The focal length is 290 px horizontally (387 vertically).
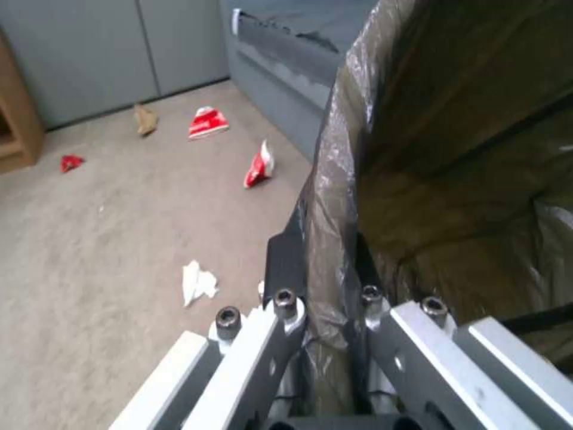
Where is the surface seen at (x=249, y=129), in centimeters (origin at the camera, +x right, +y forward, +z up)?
(-16.0, 125.1, 28.5)

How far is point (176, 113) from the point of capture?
1441 millimetres

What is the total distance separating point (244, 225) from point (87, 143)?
938 millimetres

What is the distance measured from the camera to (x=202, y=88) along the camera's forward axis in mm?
1662

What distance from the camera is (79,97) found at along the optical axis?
1.425m

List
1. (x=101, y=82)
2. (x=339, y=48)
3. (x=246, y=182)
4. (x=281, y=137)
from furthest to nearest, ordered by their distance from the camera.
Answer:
(x=101, y=82), (x=281, y=137), (x=246, y=182), (x=339, y=48)

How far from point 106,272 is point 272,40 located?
0.762 meters

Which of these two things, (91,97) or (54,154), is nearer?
(54,154)

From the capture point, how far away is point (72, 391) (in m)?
0.534

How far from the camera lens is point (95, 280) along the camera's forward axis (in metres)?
0.734

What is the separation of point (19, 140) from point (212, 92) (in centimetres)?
84.2

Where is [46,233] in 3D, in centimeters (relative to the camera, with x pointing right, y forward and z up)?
(-72.8, 88.4, -3.3)

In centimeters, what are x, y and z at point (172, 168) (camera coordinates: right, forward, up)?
(-42.4, 108.7, 14.0)

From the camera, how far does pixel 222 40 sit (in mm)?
1632

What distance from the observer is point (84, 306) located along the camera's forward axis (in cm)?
67.8

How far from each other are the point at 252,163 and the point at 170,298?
50.6 cm

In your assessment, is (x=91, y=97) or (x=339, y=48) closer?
(x=339, y=48)

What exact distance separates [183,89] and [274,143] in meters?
0.787

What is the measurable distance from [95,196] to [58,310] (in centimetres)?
41.1

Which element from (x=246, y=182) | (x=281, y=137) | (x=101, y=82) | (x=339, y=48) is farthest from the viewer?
(x=101, y=82)

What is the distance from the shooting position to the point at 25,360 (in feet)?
1.956

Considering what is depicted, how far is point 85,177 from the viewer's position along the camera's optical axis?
109.7cm

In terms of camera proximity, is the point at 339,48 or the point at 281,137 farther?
the point at 281,137
